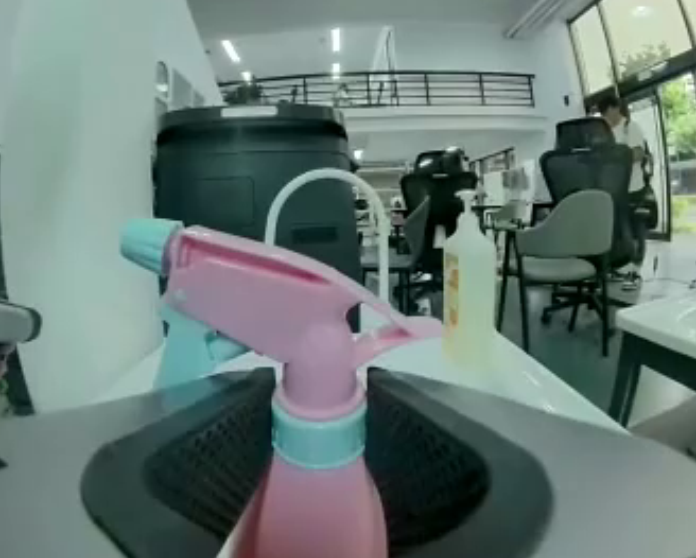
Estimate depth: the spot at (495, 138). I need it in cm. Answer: It's 578.8 cm away.
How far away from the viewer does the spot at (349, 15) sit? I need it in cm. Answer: The depth is 459.7 cm.
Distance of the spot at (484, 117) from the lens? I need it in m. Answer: Maybe 5.478 m.
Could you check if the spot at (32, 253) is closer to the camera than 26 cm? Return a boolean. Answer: false
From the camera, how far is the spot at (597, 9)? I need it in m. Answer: Looks like 3.509 m.
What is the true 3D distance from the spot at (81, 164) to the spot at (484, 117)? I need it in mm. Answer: Just about 6631 mm.
